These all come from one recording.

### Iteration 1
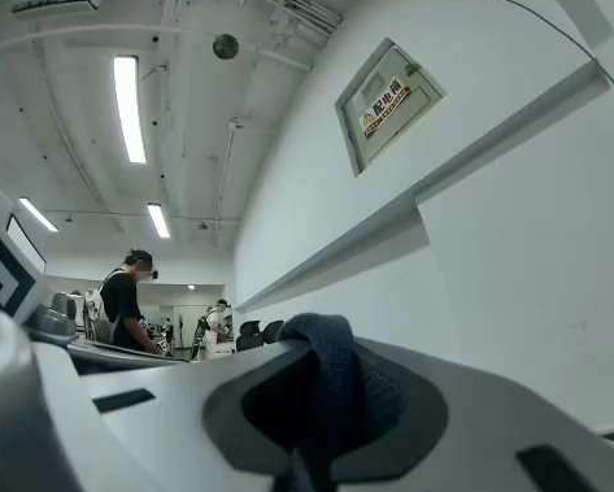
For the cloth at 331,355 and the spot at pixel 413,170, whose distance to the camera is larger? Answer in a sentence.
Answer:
I think the spot at pixel 413,170.
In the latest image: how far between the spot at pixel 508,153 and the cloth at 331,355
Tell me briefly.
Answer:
About 60.8 cm.
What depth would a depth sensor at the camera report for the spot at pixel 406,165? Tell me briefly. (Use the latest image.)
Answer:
Around 55.3 cm.

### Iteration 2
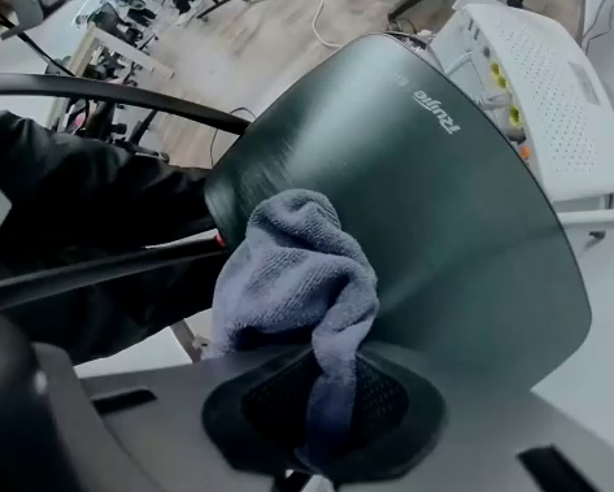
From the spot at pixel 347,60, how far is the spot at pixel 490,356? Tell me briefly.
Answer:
Best guess: 19.7 cm.
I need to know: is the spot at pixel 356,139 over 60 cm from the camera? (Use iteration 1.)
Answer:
Yes.
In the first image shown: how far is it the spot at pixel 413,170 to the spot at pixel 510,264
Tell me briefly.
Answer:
38.5 cm or so.
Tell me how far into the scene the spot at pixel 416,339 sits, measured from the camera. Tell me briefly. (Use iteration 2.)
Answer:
About 8.8 cm from the camera.
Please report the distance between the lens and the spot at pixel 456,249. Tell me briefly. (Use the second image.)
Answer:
Close to 7.9 cm.
